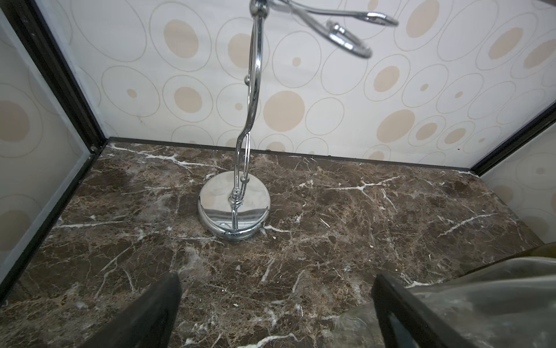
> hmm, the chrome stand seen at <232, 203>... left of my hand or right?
The chrome stand seen at <232, 203>? left.
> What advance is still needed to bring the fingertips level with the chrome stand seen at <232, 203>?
0.246 m forward.
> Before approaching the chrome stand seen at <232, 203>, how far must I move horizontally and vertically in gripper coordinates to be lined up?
It's 0.082 m left and 0.130 m down.
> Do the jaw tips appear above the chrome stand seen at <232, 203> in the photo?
No.
